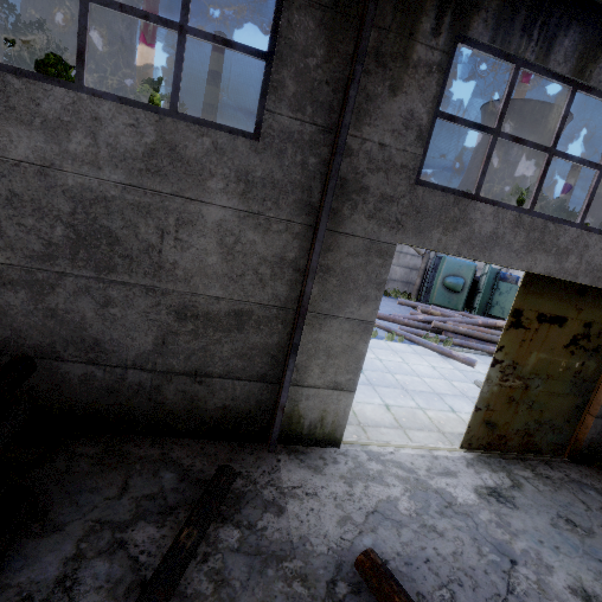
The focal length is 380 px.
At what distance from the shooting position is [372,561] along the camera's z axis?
14.4 feet

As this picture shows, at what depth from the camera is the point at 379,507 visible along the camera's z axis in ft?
18.7

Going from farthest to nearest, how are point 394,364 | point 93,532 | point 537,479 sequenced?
point 394,364, point 537,479, point 93,532

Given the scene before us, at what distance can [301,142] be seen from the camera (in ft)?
17.7

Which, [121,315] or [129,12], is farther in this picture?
[121,315]

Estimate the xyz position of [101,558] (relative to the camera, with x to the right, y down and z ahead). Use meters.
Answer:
(-2.17, 2.81, 4.16)

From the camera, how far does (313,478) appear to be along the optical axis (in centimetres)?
606

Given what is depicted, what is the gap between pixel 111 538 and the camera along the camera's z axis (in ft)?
14.5

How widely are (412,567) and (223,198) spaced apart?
5565 mm

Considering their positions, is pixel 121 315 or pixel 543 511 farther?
pixel 543 511

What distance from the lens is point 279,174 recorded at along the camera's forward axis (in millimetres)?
5472

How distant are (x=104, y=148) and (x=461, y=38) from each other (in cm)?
515

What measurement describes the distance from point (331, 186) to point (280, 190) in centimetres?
74

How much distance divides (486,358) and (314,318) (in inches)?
462

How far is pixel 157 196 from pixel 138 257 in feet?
2.96

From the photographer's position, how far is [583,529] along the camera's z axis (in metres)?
6.14

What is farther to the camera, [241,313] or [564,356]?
[564,356]

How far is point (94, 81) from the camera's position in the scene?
82.5 metres

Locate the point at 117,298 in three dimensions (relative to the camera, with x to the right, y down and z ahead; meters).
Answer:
(-2.62, -0.04, 5.58)

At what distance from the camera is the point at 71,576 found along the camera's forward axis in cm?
393

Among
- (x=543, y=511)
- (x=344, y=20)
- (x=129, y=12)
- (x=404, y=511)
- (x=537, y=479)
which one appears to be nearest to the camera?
(x=129, y=12)

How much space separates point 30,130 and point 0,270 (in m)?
1.85

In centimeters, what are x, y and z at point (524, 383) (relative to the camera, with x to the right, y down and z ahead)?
(461, 170, 757)
